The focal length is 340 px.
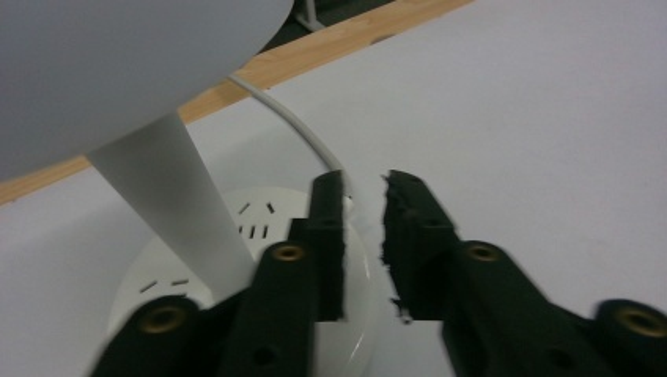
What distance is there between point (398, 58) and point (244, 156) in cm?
16.8

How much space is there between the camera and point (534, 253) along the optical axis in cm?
18.0

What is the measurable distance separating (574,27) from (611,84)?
91 mm

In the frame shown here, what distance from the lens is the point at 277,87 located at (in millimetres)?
298

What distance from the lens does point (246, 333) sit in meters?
0.052

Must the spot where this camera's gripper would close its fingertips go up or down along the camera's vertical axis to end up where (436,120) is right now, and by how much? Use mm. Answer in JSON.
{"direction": "up", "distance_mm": 59}

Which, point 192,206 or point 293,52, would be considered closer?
point 192,206

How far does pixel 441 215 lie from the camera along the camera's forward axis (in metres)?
0.083

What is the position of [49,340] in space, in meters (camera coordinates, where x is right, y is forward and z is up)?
(-0.146, 0.174, -0.078)

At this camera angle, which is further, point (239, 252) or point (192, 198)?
point (239, 252)

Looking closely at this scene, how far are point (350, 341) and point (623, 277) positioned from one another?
0.143 meters

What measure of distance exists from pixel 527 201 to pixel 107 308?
0.799 feet

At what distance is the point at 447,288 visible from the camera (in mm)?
78

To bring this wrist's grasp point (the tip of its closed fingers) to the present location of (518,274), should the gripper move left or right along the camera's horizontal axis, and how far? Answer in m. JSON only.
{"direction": "right", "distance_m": 0.027}

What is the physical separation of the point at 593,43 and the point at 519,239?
0.233 meters

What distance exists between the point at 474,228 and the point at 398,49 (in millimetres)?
199

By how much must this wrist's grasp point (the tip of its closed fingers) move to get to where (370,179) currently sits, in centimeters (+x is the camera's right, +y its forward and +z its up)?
(1.4, 10.9, 1.3)

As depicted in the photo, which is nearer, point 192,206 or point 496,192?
point 192,206

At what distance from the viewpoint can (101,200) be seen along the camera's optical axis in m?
0.233

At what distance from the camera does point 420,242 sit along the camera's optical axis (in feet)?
0.259

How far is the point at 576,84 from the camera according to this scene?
0.874ft

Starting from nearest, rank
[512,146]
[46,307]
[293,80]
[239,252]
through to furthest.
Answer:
[239,252] → [46,307] → [512,146] → [293,80]

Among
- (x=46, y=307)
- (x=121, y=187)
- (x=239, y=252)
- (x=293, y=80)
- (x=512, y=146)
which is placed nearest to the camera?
(x=121, y=187)

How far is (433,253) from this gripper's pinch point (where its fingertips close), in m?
0.037

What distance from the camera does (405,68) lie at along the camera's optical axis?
30.0cm

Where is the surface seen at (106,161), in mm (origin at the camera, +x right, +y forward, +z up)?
(-51, 77, 6)

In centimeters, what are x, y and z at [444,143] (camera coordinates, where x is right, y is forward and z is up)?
(7.7, 23.7, 3.1)
